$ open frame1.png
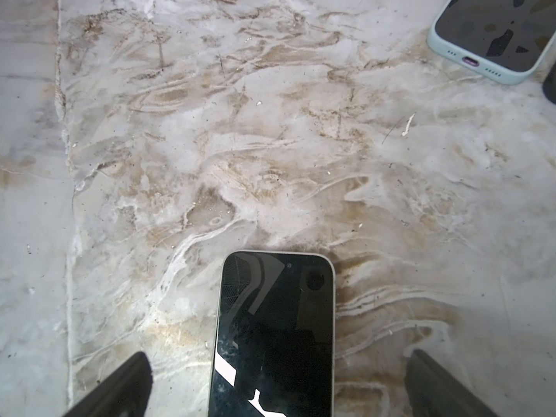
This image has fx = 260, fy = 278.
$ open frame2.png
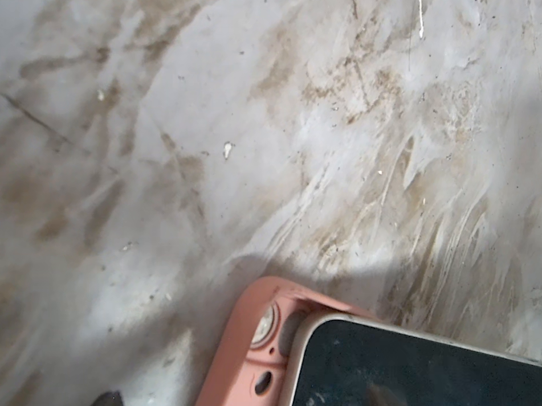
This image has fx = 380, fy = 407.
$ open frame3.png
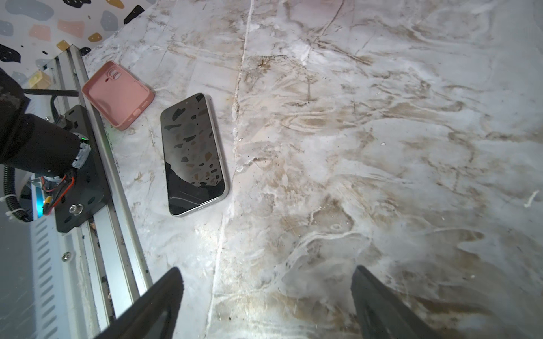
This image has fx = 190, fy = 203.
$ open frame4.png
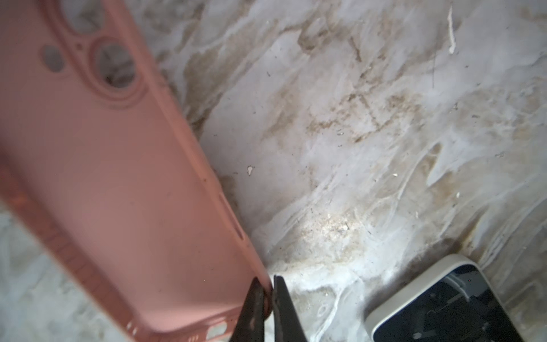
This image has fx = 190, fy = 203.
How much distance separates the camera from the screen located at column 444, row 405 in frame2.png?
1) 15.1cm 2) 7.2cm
1

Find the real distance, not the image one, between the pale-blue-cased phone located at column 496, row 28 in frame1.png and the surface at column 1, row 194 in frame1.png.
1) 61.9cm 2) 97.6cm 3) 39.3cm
3

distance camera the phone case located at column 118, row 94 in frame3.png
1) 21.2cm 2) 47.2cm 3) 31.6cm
3

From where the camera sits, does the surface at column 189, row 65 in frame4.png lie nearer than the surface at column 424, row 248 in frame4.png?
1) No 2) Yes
2

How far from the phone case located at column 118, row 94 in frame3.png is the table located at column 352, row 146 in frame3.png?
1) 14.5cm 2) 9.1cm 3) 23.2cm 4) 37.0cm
4

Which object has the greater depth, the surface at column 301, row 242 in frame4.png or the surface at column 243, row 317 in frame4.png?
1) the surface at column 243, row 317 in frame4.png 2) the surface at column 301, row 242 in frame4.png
2

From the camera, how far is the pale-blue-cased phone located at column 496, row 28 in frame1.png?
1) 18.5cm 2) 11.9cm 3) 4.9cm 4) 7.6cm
1

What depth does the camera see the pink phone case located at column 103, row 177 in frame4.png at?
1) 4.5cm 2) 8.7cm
2

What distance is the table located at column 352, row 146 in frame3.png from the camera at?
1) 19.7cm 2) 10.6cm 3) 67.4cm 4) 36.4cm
1

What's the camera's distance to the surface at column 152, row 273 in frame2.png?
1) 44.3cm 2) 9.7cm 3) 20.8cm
2

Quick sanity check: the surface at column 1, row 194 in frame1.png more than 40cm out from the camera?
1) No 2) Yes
1

